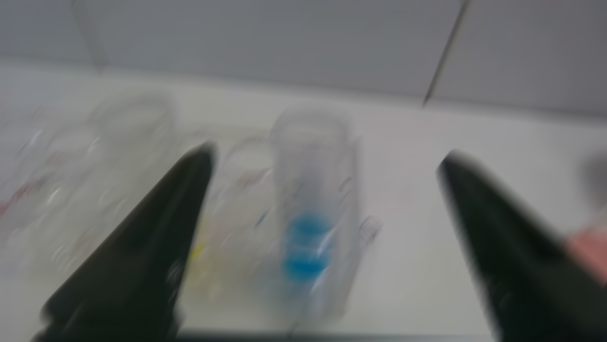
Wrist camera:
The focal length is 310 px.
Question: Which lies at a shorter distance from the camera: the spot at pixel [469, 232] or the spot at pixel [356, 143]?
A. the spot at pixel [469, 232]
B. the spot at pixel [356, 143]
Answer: A

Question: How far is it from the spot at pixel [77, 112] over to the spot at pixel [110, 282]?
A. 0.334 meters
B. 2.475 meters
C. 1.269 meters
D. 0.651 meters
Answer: A

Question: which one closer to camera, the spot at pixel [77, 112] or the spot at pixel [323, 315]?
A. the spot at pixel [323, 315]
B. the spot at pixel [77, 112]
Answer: A

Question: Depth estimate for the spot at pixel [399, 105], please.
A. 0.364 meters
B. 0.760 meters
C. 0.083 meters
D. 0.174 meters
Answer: A

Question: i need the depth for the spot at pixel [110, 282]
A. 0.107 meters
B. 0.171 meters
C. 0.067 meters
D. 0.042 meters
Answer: C

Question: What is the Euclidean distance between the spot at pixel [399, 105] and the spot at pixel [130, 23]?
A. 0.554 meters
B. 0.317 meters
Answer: B

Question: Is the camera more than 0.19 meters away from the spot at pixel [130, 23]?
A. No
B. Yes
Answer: B

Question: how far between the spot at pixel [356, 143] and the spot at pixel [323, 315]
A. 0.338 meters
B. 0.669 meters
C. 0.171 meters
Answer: C

